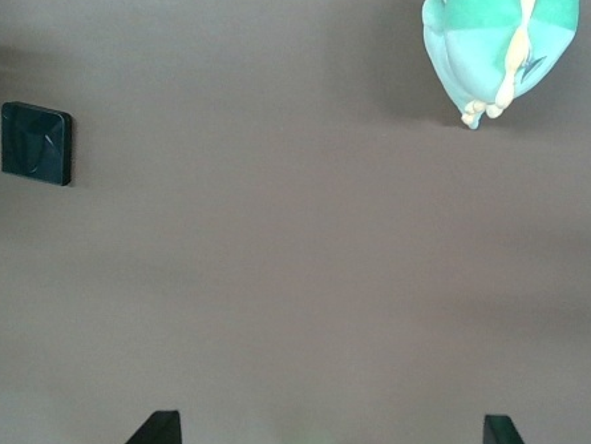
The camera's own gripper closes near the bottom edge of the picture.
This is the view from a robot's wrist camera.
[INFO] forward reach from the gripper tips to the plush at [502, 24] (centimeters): 23.2
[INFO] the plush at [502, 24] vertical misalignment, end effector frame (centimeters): up by 19.1
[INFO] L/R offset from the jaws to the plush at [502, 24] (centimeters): right by 10.9
